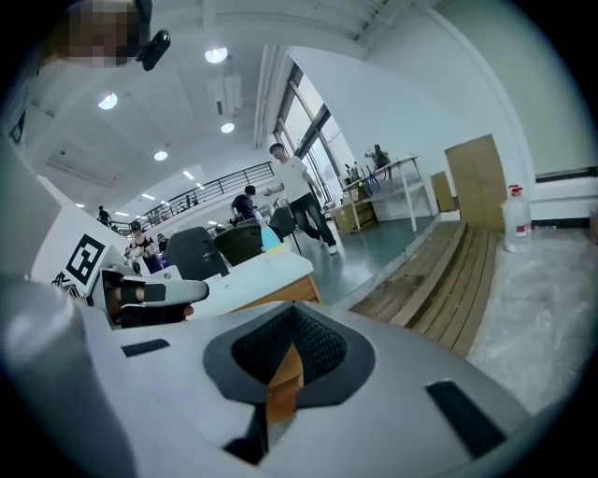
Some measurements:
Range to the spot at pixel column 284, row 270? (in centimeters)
37.2 cm
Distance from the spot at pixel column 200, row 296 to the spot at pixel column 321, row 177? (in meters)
4.331 m
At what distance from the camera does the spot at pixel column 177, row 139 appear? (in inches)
148.5 in
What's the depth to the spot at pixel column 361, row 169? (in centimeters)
155.9 cm
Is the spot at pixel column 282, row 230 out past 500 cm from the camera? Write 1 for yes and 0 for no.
0
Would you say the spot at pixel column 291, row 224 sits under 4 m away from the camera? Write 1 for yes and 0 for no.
1
